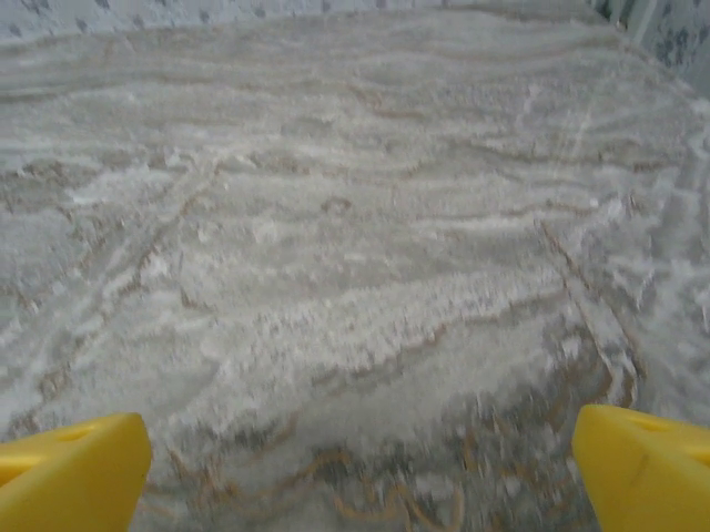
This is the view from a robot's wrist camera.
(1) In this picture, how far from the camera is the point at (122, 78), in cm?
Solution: 31.9 centimetres
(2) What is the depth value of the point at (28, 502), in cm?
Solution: 6.2 centimetres
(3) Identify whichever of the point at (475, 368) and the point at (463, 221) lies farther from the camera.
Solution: the point at (463, 221)
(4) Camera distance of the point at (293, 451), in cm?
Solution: 13.6 centimetres
